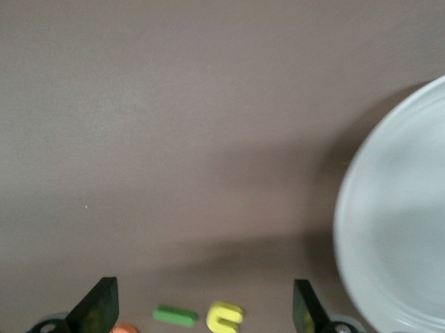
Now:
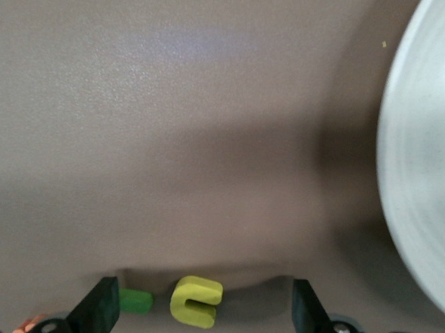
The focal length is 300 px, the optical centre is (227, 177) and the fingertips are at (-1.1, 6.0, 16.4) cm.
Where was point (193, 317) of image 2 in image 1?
[223, 330]
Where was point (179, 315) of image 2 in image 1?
[213, 329]
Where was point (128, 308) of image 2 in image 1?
[178, 322]
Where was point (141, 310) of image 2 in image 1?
[187, 324]
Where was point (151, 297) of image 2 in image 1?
[194, 315]
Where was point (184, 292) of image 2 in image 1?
[215, 312]
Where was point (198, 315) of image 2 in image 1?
[226, 329]
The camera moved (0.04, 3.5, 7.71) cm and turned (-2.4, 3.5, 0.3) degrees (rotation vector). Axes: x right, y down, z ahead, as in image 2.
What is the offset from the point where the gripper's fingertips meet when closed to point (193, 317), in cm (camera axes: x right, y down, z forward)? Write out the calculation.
Match in image 1: (223, 330)
Lens distortion: small, but the shift is too small to rely on once the turn is undone
Depth ≈ 14.8 cm
Right of the camera = (x - centre x) · depth / focal length = (193 - 227) · 14.8 / 300 = -1.7 cm
Down from the camera = (y - centre y) · depth / focal length = (317 - 177) · 14.8 / 300 = 6.9 cm
From the fingertips = (right, down, depth) - fingertips = (-1.7, 6.9, 14.8) - (-1.1, 6.0, 16.4) = (-0.6, 0.9, -1.6) cm
Between the fingers? yes
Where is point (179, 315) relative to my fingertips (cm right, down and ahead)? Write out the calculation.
Match in image 1: (213, 329)
Lens distortion: small
Without the rotation = (213, 329) rotated by (2.4, -3.5, -0.3) degrees = (196, 314)
Parallax in x = 196 - 179 = 17 px
Pixels from centre = 196 - 227 = -31 px
Depth = (focal length · move right - pixels from centre · move ahead) / parallax = (300 · 0.04 - (-31) · 7.71) / 17 = (12 - (-239.01)) / 17 = 251.01 / 17 = 14.8 cm
Right of the camera = (x - centre x) · depth / focal length = (179 - 227) · 14.8 / 300 = -2.4 cm
Down from the camera = (y - centre y) · depth / focal length = (315 - 177) · 14.8 / 300 = 6.8 cm
From the fingertips = (right, down, depth) - fingertips = (-2.4, 6.8, 14.8) - (-1.1, 6.0, 16.4) = (-1.3, 0.8, -1.6) cm
Between the fingers? yes
